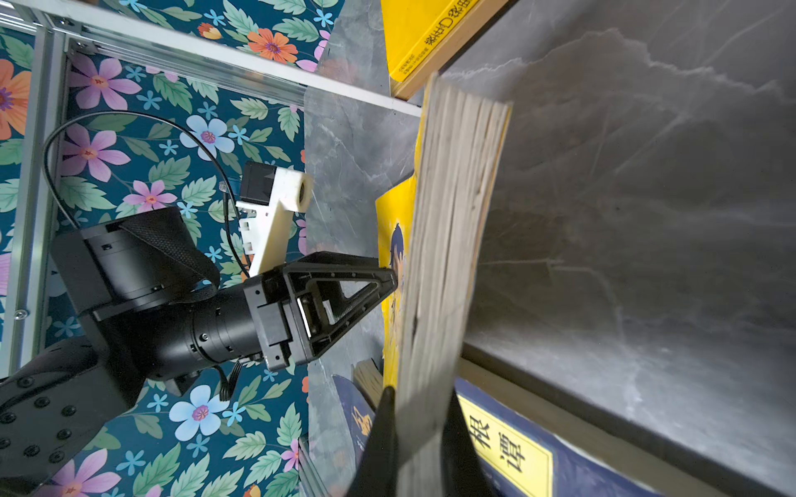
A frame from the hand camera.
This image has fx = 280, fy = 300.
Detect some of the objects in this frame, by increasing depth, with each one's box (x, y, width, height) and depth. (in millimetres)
dark blue book: [455, 378, 205, 119], 148 mm
dark blue book: [332, 375, 43, 90], 279 mm

